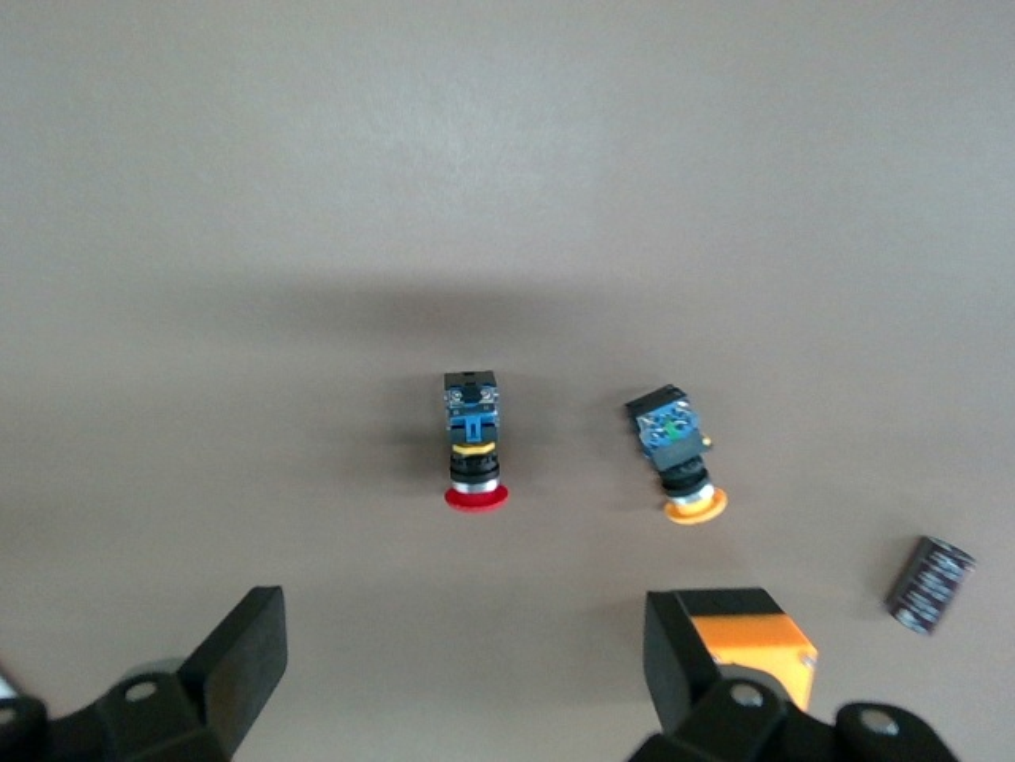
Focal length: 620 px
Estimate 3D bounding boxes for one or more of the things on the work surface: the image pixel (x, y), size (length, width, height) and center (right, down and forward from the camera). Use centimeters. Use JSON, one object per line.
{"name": "black cylindrical capacitor", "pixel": [933, 575], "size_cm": [6.4, 2.8, 2.6], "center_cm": [29.0, 13.9, 42.2]}

